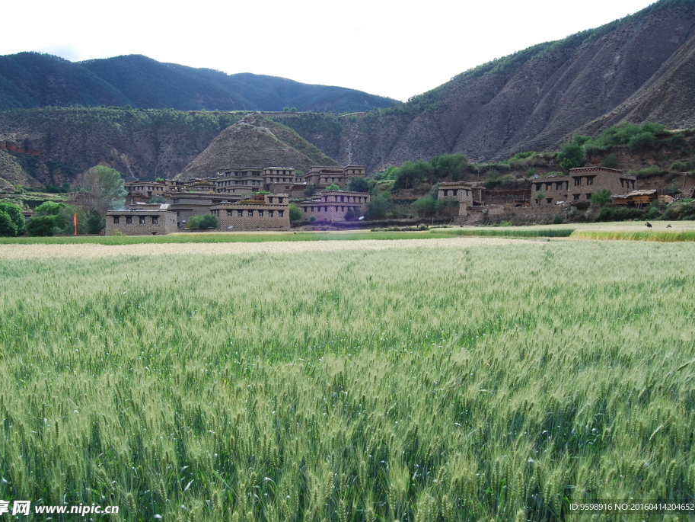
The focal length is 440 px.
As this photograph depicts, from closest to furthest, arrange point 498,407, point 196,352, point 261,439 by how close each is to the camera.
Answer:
point 261,439 < point 498,407 < point 196,352

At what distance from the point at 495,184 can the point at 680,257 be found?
220ft

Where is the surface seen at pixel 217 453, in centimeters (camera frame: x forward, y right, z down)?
(216, -64, 94)

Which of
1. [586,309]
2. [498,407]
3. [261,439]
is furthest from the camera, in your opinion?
[586,309]

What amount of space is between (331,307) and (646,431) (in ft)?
13.0

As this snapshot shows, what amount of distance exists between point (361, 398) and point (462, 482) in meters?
0.99

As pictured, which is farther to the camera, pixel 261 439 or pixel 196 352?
pixel 196 352

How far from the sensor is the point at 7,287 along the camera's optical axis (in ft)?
25.7

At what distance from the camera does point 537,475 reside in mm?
1924

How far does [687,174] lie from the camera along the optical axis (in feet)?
200

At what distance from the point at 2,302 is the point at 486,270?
911 cm

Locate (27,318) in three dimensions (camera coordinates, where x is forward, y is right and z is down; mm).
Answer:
(5093, -3706, 662)

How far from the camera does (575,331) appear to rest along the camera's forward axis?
4275mm

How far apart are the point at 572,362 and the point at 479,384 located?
1.03m

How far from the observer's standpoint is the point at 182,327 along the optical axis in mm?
4654

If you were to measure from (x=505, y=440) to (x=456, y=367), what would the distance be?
104cm

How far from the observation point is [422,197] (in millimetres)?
77364

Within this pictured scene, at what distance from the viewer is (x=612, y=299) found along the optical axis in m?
6.26

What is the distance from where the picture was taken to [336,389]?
2990 millimetres

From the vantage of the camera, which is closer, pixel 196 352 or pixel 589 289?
pixel 196 352

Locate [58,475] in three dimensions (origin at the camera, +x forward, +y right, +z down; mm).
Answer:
(1861, -1220, 908)

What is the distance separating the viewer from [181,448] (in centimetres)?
233

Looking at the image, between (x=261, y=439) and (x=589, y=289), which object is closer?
(x=261, y=439)
